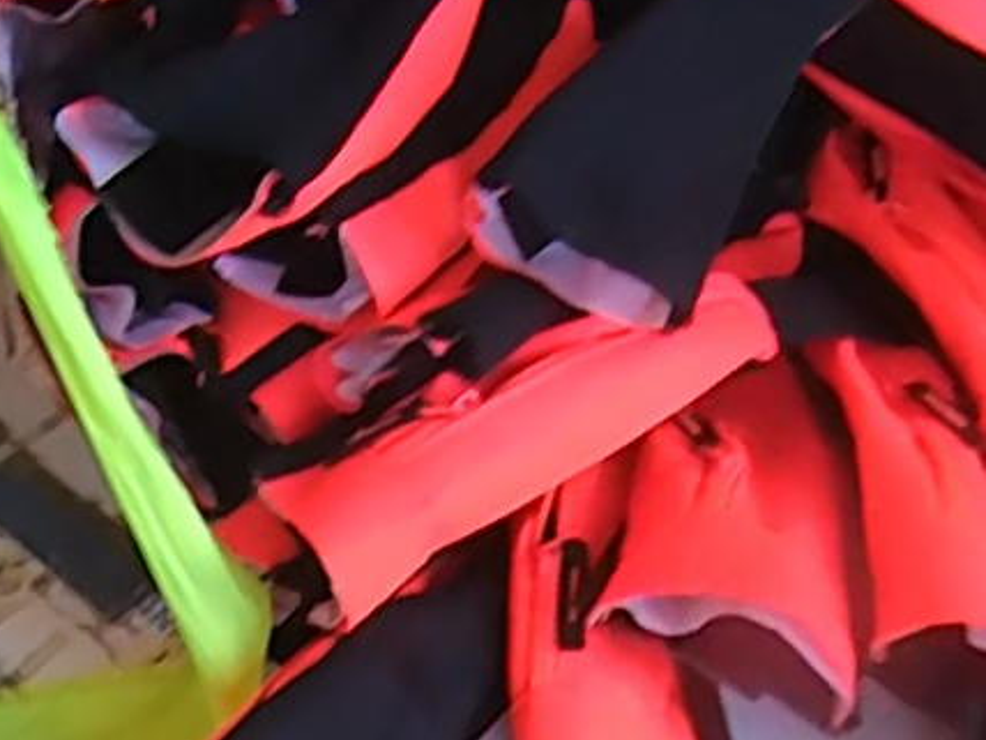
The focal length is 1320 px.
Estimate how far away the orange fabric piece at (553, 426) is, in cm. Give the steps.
Edges: (315, 550), (740, 281)
Physical size ≈ 20.6 cm
Size in the image = sqrt((740 - 315)^2 + (550 - 281)^2) = 503 px
Depth = focal length * physical size / size in the image = 1320 * 20.6 / 503 = 54.1 cm
